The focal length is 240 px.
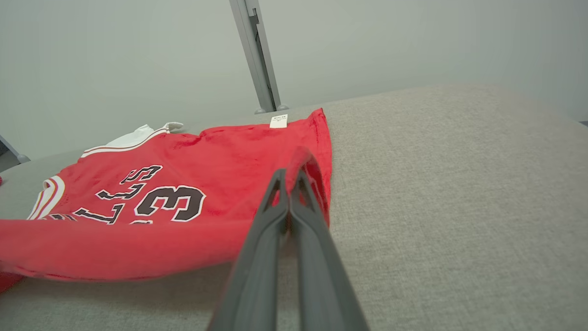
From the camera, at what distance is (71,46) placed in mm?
619

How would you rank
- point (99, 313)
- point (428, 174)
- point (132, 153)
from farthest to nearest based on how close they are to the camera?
point (132, 153)
point (428, 174)
point (99, 313)

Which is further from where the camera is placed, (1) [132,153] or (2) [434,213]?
(1) [132,153]

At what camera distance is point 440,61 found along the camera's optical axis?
0.619 m

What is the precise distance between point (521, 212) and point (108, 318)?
333 mm

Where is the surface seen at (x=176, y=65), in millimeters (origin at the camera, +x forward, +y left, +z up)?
(649, 325, 279)

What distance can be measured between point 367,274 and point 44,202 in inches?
15.74

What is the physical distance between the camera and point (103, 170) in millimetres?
327

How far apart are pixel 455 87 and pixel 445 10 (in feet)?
1.032

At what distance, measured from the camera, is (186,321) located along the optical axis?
16.5 cm

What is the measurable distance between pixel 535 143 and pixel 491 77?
1.755 feet

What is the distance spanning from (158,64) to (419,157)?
27.60 inches

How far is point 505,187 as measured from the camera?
0.205 metres

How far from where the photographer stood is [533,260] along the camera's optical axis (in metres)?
0.156

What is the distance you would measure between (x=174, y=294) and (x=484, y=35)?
81.6 centimetres

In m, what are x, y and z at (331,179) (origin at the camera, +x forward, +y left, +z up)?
(0.244, -0.039, -0.014)

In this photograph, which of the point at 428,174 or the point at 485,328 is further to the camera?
the point at 428,174

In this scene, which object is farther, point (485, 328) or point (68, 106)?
point (68, 106)

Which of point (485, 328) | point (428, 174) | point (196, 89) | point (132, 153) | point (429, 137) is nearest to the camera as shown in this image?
point (485, 328)

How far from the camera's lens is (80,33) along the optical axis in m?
0.600

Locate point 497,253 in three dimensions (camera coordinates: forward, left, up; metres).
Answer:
(0.164, -0.144, -0.062)

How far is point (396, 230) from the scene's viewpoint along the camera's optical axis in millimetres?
189

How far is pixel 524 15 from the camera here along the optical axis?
0.543 meters
